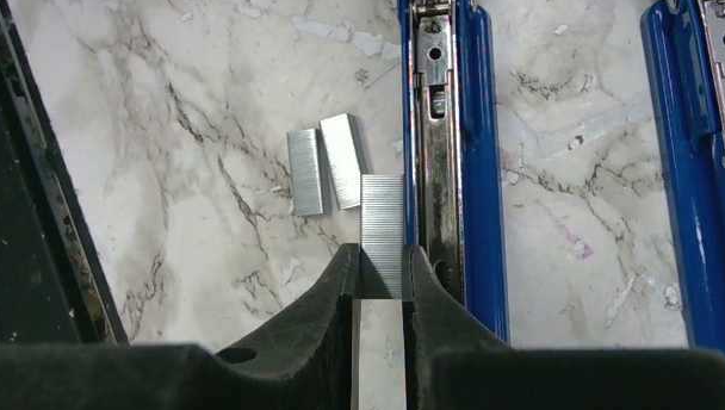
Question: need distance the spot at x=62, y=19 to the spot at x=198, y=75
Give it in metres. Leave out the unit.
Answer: 0.081

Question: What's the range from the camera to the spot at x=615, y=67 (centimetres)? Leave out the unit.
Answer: 16.9

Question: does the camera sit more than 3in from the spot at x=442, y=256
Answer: yep

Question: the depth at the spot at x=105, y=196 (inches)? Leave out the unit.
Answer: 9.6

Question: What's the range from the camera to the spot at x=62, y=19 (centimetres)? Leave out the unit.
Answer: 25.0

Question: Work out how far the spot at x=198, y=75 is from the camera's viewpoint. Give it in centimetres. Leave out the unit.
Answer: 22.5

